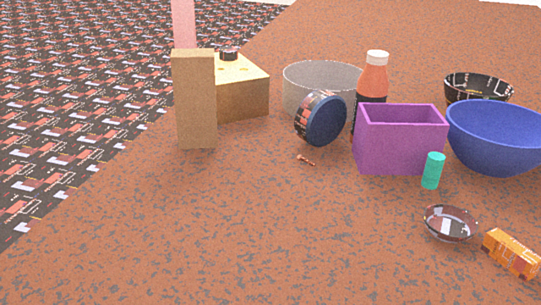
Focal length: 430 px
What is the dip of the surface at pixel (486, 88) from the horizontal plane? Approximately 72°.
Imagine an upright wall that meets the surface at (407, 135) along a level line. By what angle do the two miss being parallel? Approximately 0°.
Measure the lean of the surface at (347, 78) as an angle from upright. Approximately 1°.
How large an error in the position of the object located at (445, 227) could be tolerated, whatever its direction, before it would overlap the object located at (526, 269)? Approximately 0.010 metres.
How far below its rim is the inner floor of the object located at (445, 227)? Approximately 0.013 metres.
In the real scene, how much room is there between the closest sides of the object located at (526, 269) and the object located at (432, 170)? Approximately 0.109 metres.
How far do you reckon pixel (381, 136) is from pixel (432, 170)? Approximately 0.079 metres.
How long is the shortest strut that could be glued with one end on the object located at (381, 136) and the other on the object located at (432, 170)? Approximately 0.012 metres.
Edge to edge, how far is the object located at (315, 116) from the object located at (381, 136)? Approximately 0.029 metres.
